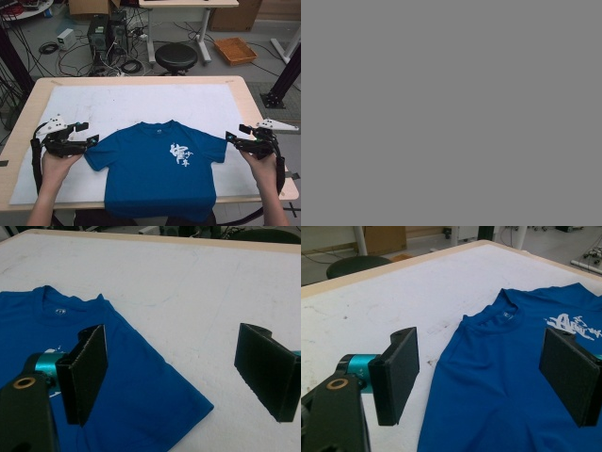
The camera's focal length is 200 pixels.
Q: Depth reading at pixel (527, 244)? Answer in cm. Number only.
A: 292.0
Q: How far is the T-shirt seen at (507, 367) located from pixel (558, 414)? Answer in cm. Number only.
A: 7.5
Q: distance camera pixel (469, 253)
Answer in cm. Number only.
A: 57.3
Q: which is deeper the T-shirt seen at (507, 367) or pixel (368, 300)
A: pixel (368, 300)
